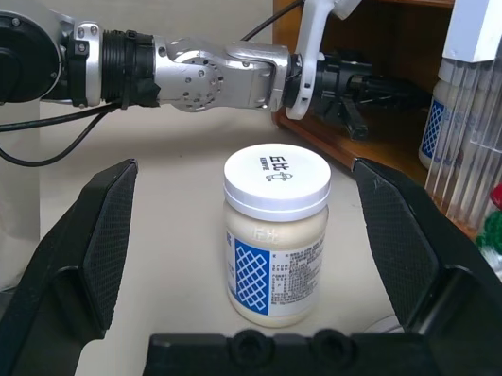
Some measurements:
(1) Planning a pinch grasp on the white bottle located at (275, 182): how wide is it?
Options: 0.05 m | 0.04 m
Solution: 0.05 m
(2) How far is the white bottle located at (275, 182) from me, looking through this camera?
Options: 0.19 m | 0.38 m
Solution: 0.19 m
